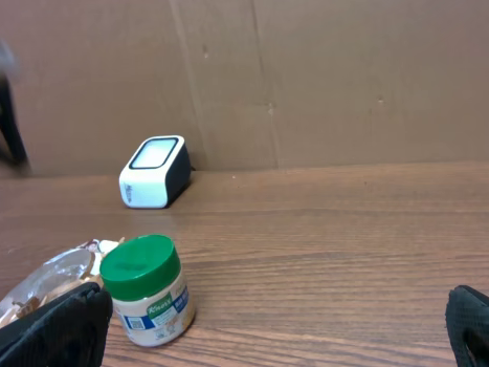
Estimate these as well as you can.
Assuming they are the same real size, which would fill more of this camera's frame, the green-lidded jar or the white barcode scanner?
the green-lidded jar
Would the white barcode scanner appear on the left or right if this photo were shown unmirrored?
left
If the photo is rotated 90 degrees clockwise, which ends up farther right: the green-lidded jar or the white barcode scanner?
the white barcode scanner
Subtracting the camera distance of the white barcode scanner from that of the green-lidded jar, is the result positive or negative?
negative
